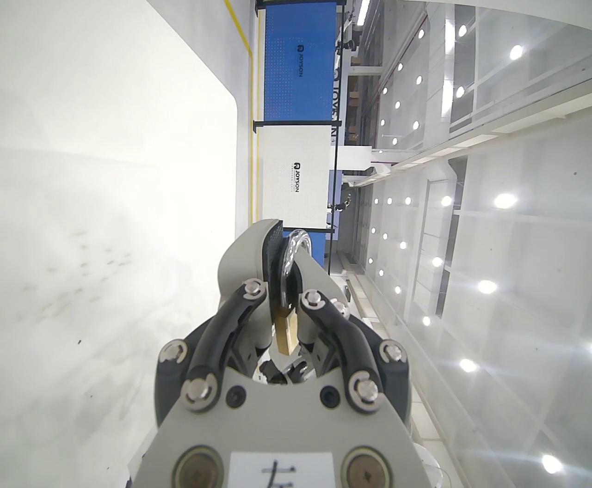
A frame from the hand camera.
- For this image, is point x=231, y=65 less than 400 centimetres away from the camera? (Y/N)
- Y
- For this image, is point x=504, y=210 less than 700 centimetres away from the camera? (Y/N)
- Y
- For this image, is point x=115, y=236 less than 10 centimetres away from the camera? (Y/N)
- N
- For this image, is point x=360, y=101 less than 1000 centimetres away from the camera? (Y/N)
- Y
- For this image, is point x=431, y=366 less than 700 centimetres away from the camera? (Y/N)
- Y
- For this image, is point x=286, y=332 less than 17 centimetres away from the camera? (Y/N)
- Y
